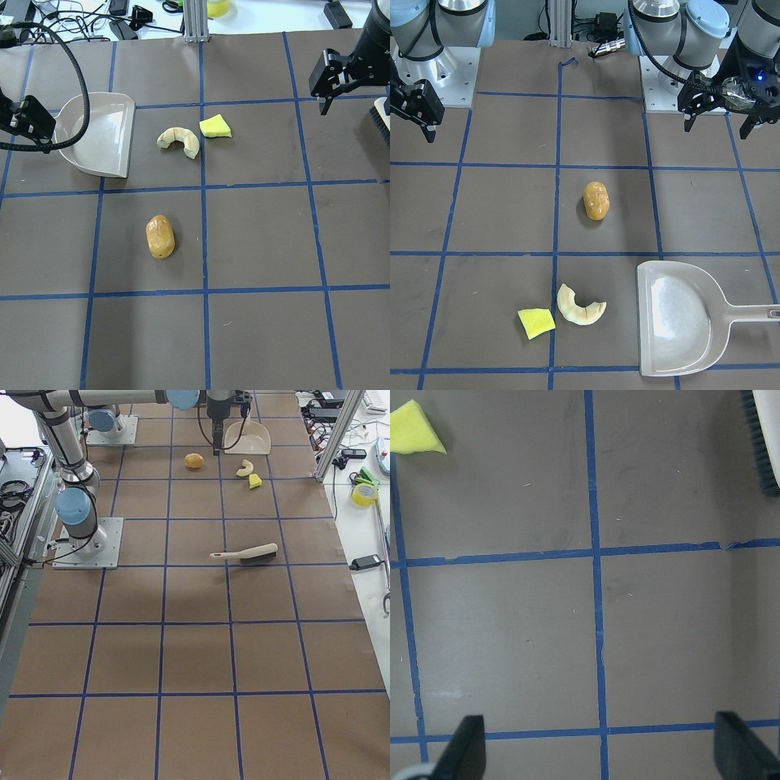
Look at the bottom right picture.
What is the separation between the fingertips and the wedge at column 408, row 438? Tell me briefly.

The distance from the fingertips to the wedge at column 408, row 438 is 411 mm.

